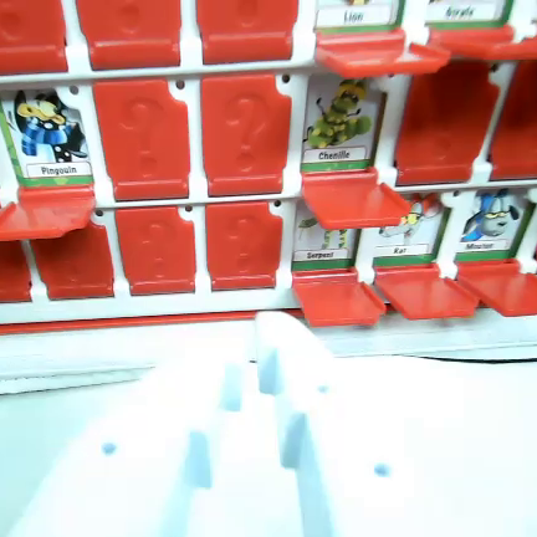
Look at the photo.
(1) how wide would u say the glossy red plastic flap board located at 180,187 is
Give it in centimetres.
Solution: 2.7 centimetres
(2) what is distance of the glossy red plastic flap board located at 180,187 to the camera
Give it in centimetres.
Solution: 14.6 centimetres
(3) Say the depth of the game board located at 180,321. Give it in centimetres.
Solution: 18.1 centimetres
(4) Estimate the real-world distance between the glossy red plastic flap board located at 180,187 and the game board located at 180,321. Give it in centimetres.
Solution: 6.0 centimetres
